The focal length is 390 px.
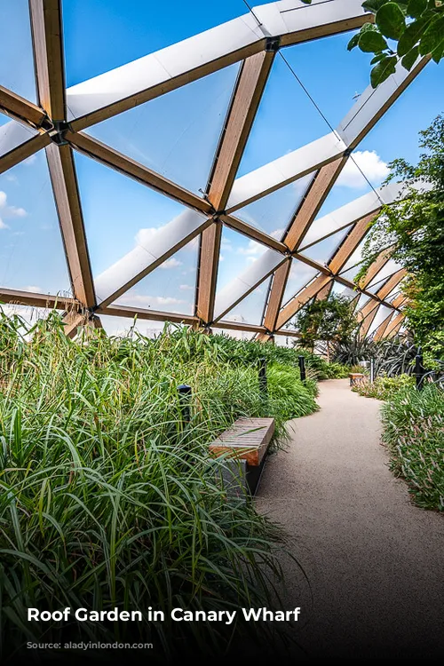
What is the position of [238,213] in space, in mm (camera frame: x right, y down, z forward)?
(404, -2938, 9531)

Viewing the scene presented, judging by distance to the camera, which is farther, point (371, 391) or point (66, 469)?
point (371, 391)

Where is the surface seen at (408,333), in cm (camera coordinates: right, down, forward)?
(528, 1, 1095)

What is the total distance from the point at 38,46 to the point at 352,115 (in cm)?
684

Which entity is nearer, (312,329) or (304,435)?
(304,435)

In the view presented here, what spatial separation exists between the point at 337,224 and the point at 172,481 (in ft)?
39.6

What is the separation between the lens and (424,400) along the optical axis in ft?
15.7

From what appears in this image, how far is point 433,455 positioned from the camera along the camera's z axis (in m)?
3.29

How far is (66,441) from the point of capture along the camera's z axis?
5.67 ft

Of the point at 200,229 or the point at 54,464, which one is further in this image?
the point at 200,229

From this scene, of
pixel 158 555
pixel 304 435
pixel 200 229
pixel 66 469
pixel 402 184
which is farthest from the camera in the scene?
pixel 402 184

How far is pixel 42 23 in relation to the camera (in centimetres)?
435

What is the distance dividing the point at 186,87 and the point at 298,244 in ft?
19.5

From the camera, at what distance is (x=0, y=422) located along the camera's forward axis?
197 centimetres

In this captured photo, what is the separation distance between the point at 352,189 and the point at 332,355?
6859mm

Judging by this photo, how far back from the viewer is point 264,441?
3.08 meters

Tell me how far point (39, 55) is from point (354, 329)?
14.6m

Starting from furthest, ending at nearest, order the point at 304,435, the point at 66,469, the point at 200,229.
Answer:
1. the point at 200,229
2. the point at 304,435
3. the point at 66,469

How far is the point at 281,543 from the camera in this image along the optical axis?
226 centimetres

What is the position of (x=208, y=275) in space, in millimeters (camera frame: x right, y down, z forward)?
(-355, -1479, 10008)

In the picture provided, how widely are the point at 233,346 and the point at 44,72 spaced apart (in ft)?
17.0

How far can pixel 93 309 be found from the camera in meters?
8.16

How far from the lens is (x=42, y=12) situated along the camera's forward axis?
4289 mm
